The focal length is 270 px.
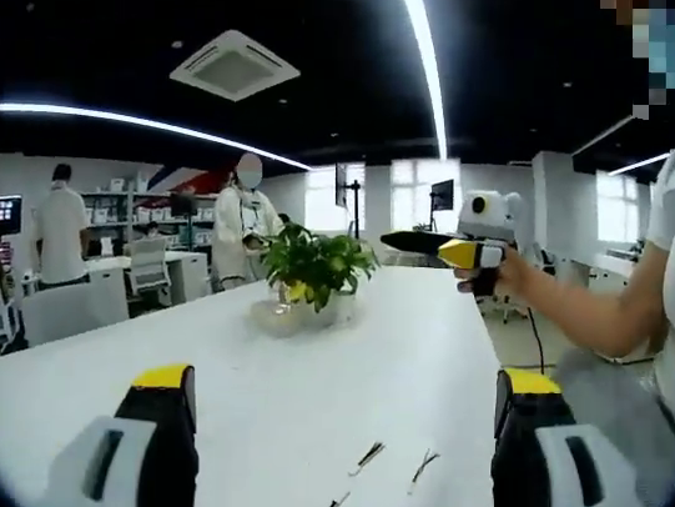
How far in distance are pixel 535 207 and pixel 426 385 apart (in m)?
5.751

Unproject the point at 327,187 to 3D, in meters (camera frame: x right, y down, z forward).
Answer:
(-0.239, -1.508, 5.953)

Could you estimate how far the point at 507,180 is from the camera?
15.914ft

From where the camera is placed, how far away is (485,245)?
259mm

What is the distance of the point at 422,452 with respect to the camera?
30.0 cm

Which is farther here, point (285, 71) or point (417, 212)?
point (417, 212)

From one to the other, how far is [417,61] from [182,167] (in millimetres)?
5588

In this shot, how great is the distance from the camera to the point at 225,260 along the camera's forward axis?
153.8 cm

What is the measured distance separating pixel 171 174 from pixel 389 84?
513.4 centimetres

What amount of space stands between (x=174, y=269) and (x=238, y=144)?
2.756 metres

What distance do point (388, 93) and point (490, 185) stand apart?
11.845ft

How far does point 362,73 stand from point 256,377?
2.939m

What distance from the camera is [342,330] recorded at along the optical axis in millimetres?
816

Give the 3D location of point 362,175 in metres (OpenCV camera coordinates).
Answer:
(0.610, -1.940, 6.342)

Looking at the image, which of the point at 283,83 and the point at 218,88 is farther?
the point at 283,83

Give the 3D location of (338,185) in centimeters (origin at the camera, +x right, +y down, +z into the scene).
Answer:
(0.8, -59.2, 224.7)

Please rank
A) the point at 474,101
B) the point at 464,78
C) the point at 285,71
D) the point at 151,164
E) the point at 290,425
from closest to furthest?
the point at 290,425 → the point at 285,71 → the point at 464,78 → the point at 474,101 → the point at 151,164

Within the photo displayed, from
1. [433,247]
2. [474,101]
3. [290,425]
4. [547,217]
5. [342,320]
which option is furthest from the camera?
[547,217]

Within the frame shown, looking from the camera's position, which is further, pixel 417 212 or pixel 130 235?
pixel 417 212

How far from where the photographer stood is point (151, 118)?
2.819 meters

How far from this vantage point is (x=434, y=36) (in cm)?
162.2

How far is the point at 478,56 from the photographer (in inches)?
69.67

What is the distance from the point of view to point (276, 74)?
2.105m
